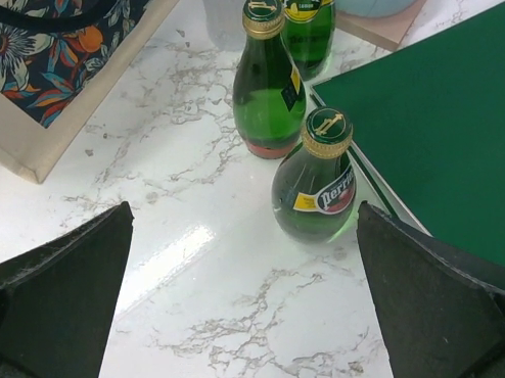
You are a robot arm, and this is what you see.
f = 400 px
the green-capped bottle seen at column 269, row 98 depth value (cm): 31.7
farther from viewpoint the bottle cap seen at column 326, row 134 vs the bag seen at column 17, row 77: bag
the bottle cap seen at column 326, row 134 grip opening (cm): 2.7
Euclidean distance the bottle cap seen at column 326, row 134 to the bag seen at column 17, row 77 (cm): 30.7
